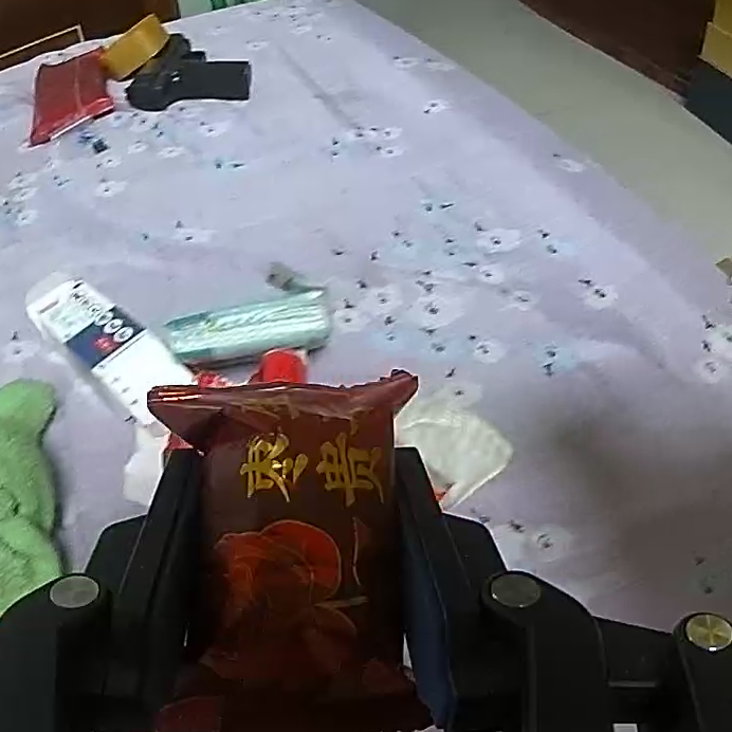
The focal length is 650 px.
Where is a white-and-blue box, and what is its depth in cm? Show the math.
Pixel: (99, 336)
Opposite edges: (84, 373), (137, 319)
Apparent span = sqrt((137 - 84)**2 + (373 - 319)**2) = 76 px
Physical span ~ 3.7 cm
Distance = focal length * physical span / apparent span = 650 * 3.7 / 76 = 31.6 cm
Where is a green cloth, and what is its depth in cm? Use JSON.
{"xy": [4, 495], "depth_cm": 24.0}
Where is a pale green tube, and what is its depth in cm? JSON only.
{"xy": [248, 331], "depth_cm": 29.2}
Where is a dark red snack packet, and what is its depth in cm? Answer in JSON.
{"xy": [295, 548], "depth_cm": 9.2}
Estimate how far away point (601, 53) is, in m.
2.235
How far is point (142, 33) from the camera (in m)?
0.598
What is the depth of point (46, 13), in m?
0.821
